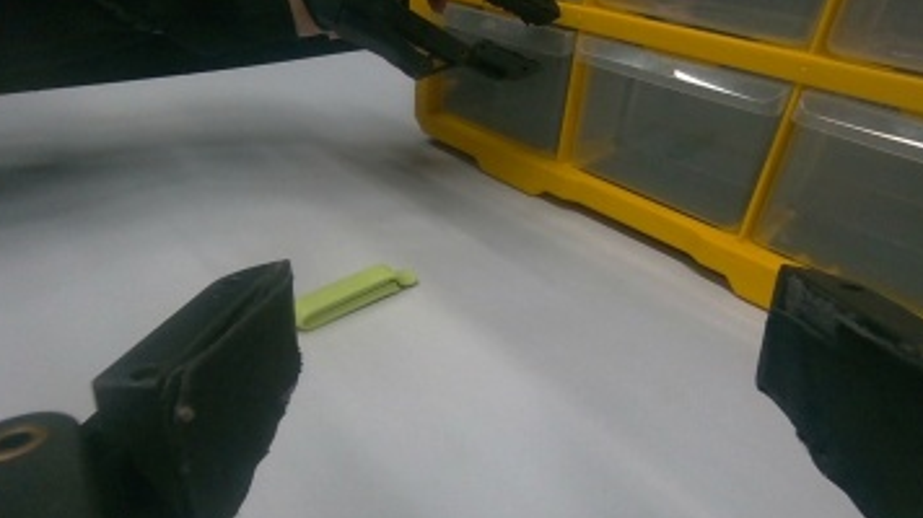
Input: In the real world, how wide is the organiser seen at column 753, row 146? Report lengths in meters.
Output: That'd be about 0.076 m.
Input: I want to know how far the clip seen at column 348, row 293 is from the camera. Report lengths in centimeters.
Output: Roughly 26.1 cm.
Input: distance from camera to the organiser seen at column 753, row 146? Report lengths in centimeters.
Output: It's 27.4 cm away.
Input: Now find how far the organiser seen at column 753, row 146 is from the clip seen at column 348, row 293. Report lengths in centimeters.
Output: Estimated: 20.7 cm.
